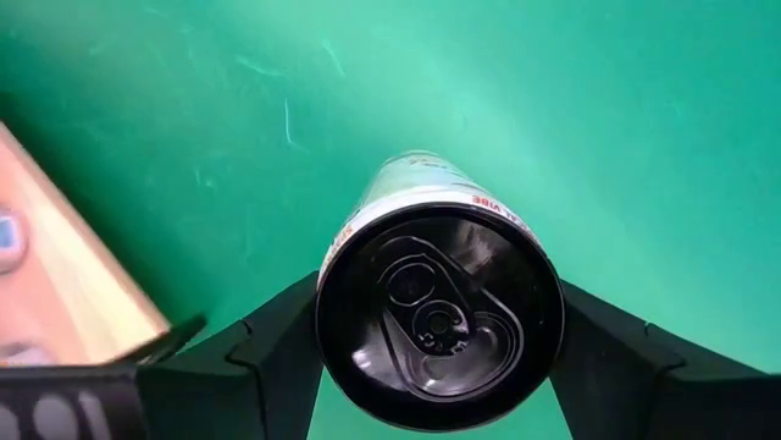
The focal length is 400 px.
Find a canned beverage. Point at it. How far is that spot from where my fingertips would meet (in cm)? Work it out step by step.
Where the fingertips would meet: at (434, 289), depth: about 10.9 cm
Canned beverage: at (441, 303), depth: about 8.8 cm
Forward = object depth - fingertip depth = 8.8 - 10.9 = -2.1 cm
Right of the fingertips: about -0.1 cm
Down from the fingertips: about 0.0 cm
Straight-line distance = sqrt(forward^2 + right^2 + down^2) = sqrt((-2.1)^2 + (-0.1)^2 + 0.0^2) = 2.1 cm
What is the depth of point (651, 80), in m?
0.255
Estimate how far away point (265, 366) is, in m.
0.063
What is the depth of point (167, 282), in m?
0.320
